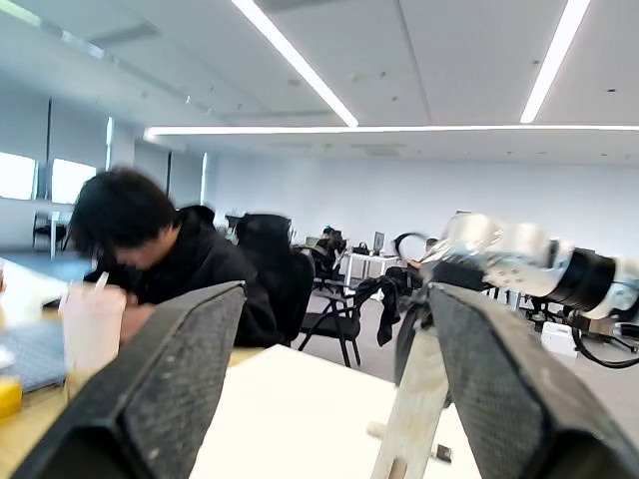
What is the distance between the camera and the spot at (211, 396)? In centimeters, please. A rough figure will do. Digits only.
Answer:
8
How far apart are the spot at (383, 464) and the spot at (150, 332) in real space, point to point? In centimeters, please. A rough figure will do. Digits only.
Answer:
25
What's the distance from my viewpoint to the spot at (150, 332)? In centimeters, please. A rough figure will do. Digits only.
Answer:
6
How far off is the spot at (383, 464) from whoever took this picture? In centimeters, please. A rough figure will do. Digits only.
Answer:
25
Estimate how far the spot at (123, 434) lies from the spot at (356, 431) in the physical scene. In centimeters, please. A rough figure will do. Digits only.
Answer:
51
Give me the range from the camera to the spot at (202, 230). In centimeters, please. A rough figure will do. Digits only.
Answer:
87
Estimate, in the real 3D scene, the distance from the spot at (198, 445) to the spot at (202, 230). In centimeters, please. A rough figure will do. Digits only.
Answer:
88
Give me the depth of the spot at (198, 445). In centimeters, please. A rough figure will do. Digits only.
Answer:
7
